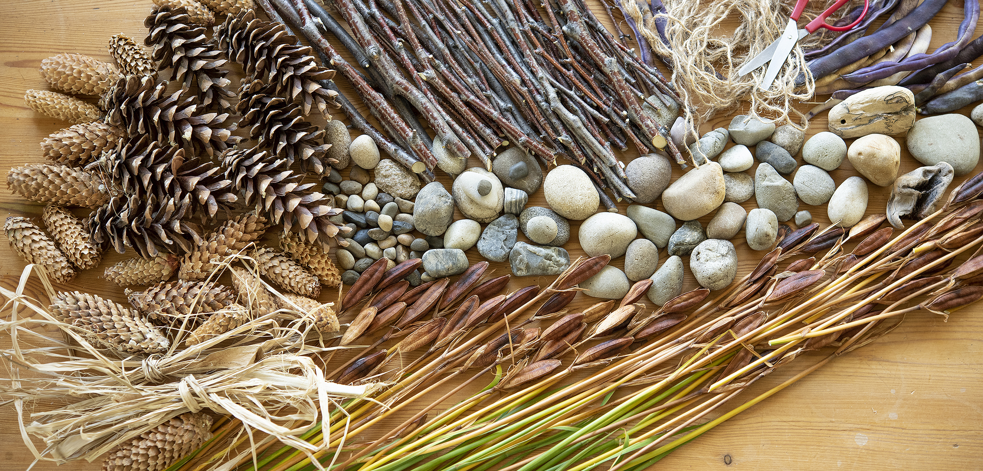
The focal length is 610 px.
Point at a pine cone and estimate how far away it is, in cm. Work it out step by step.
Position in the image: (166, 116)
Edges: (107, 94), (237, 141)
Apparent size = √((237 − 107)² + (141 − 94)²) = 138 px
True size ≈ 10.6 cm
Distance from the camera = focal length × true size ÷ apparent size = 610 × 10.6 ÷ 138 = 46.9 cm
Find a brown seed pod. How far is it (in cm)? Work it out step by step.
Position in the image: (795, 284)
Edges: (765, 299), (825, 270)
Apparent size = √((825 − 765)² + (299 − 270)²) = 67 px
True size ≈ 5.4 cm
Distance from the camera = focal length × true size ÷ apparent size = 610 × 5.4 ÷ 67 = 49.2 cm
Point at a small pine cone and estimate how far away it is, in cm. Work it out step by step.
Position in the image: (108, 322)
Edges: (51, 299), (168, 346)
Apparent size = √((168 − 51)² + (346 − 299)²) = 126 px
True size ≈ 9.4 cm
Distance from the camera = focal length × true size ÷ apparent size = 610 × 9.4 ÷ 126 = 45.5 cm
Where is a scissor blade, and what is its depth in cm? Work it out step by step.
Position in the image: (780, 55)
Edges: (764, 89), (794, 20)
Apparent size = √((794 − 764)² + (89 − 20)²) = 75 px
True size ≈ 6.4 cm
Distance from the camera = focal length × true size ÷ apparent size = 610 × 6.4 ÷ 75 = 52.1 cm
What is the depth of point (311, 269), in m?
0.49
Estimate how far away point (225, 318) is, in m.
0.46
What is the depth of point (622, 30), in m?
0.55
